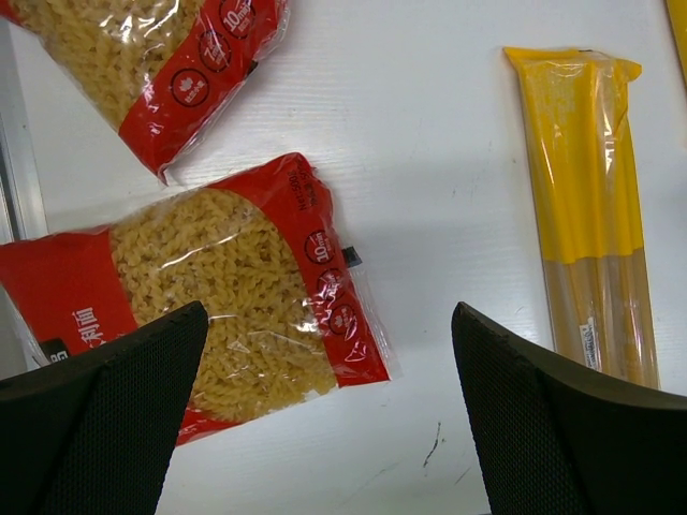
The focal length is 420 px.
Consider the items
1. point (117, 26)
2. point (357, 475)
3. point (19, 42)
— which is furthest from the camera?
point (357, 475)

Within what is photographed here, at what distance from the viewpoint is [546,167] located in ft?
0.959

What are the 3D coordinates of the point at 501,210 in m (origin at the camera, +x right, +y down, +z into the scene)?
(0.119, -0.038, 0.316)

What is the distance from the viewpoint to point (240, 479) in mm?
332

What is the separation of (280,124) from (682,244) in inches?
12.86

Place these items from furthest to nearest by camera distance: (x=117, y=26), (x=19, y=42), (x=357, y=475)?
(x=357, y=475) → (x=19, y=42) → (x=117, y=26)

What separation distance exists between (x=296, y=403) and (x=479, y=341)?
0.762 feet

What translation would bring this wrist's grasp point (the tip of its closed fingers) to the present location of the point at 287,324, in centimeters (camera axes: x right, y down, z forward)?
(-3.1, 2.5, 13.2)

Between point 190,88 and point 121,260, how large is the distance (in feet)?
0.362

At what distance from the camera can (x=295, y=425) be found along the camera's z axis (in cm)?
32.9

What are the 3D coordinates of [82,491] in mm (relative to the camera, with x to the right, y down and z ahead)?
(-50, 44, 79)

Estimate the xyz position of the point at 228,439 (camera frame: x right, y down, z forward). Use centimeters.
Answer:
(-9.0, 13.8, 32.6)

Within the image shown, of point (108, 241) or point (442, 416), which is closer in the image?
point (108, 241)

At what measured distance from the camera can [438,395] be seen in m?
0.335

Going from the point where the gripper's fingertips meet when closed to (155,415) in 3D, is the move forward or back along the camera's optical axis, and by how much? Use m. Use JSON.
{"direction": "back", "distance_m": 0.042}

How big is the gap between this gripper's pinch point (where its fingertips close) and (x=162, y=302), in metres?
0.151

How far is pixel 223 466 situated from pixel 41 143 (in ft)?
0.883

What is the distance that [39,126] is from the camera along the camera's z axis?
0.922ft

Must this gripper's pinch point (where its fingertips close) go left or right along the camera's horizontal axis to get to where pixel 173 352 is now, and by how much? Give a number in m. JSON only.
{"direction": "left", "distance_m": 0.042}

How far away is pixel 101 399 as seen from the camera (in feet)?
0.277

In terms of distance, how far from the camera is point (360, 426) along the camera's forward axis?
33.3cm

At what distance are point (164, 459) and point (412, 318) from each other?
0.763 ft

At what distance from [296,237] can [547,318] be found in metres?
0.211

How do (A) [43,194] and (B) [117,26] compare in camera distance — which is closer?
(B) [117,26]

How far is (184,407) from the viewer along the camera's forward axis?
0.125m

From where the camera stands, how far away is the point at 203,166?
29.4 centimetres

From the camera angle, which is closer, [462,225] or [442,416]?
[462,225]
